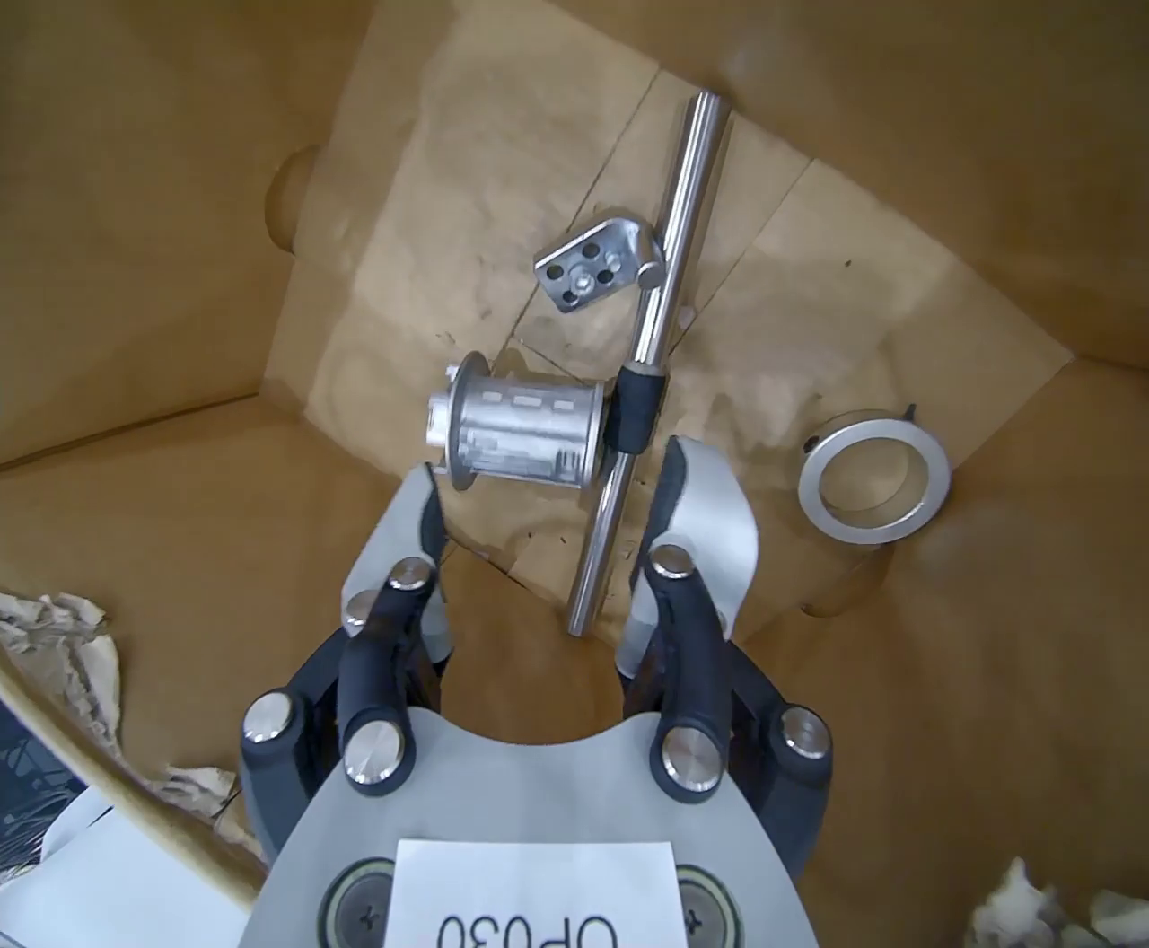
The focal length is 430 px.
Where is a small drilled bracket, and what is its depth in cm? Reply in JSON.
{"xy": [612, 251], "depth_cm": 15.2}
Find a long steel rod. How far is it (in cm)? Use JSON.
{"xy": [707, 113], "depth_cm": 13.2}
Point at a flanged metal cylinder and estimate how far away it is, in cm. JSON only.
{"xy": [540, 433], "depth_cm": 15.8}
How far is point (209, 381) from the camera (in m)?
0.21
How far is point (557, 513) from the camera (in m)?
0.22
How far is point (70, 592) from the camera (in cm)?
13.1
